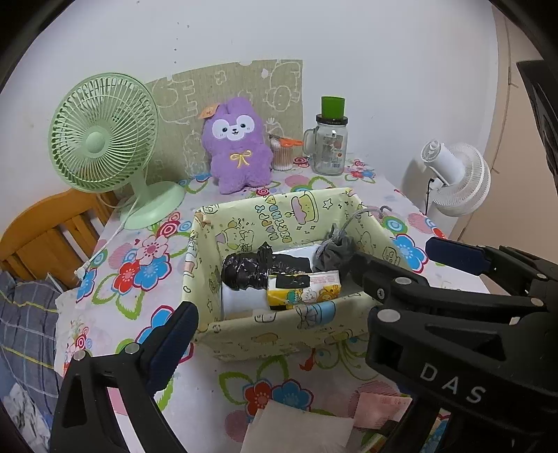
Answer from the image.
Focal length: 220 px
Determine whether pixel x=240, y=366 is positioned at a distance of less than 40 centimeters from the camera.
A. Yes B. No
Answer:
A
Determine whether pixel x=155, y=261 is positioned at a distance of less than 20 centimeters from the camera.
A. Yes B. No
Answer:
B
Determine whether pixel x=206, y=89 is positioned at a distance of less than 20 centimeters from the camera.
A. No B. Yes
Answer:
A
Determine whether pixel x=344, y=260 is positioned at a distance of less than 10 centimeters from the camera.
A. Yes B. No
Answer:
B
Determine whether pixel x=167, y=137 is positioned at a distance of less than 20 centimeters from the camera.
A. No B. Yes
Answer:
A
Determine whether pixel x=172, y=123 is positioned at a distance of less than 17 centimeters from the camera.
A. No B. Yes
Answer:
A
